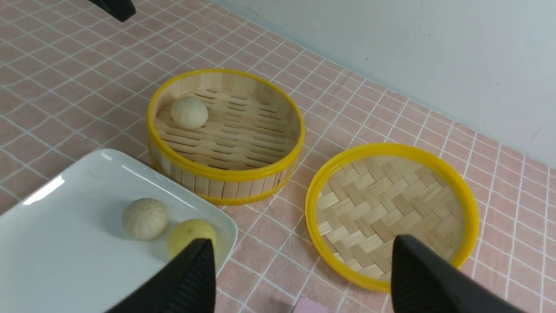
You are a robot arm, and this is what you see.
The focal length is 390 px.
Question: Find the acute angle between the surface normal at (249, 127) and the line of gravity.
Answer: 2°

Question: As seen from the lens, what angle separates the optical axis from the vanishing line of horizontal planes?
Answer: 46°

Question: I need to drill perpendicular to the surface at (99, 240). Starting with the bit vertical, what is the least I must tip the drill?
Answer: 1°

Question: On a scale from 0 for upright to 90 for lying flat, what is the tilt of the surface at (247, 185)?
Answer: 0°

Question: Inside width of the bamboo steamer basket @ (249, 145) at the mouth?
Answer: 8.4 inches

